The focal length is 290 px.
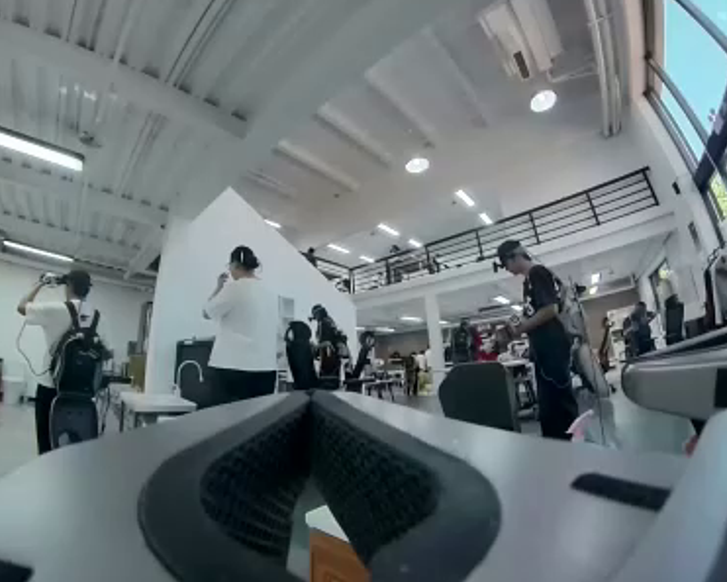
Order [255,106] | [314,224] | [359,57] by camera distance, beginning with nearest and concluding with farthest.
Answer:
[359,57]
[255,106]
[314,224]

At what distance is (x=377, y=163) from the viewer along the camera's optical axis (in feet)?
25.750

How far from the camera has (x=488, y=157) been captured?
6614mm

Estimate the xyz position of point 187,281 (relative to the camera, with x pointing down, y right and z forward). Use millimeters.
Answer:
(-71, -1937, 2906)

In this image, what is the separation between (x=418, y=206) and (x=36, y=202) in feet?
25.691

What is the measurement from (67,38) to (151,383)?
2934mm

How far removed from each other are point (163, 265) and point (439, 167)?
6881mm

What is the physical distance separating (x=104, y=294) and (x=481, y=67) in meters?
8.445

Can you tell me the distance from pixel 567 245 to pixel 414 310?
4104mm

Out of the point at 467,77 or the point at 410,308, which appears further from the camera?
the point at 410,308

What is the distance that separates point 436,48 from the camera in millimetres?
4322

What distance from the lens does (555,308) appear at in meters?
1.810

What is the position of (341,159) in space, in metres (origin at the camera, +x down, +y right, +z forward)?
(-3.542, -0.507, 7.487)

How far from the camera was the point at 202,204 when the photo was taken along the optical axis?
2.525 m

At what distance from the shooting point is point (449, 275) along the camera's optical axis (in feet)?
22.589

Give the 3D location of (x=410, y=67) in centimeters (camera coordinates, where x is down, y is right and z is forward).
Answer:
(-429.9, 108.9, 487.6)

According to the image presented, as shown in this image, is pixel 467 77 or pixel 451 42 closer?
pixel 451 42

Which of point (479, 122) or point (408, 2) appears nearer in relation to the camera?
point (408, 2)

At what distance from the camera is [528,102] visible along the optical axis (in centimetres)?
561.8

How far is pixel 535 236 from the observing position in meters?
5.876

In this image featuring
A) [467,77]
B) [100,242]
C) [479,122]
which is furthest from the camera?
[479,122]

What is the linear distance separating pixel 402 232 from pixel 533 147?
4.015 meters

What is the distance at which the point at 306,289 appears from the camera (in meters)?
5.262
